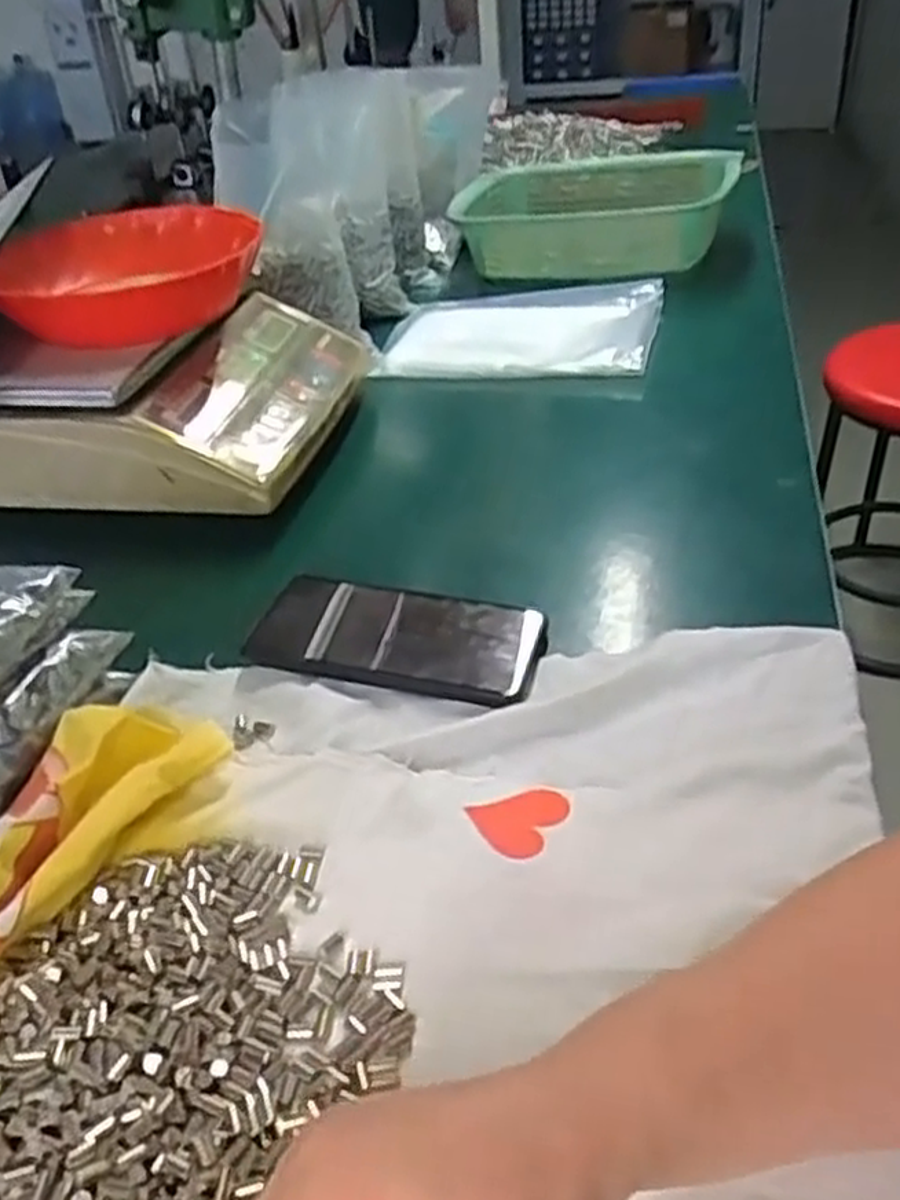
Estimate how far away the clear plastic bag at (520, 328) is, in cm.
92.3
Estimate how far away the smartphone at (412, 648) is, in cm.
56.0
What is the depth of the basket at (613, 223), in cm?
108.8
